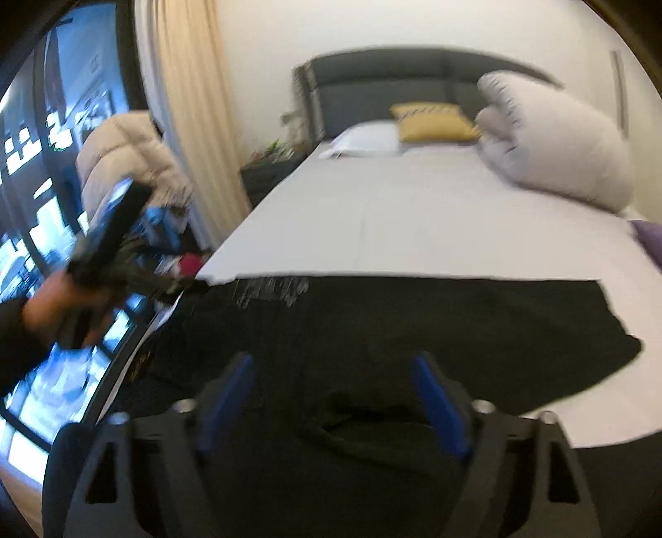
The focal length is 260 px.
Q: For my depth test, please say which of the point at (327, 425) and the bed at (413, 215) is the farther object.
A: The bed at (413, 215)
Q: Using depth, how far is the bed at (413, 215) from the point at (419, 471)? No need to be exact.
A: Approximately 519 mm
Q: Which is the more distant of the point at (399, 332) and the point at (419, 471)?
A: The point at (399, 332)
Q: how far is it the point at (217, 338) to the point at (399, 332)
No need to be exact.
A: Approximately 238 mm
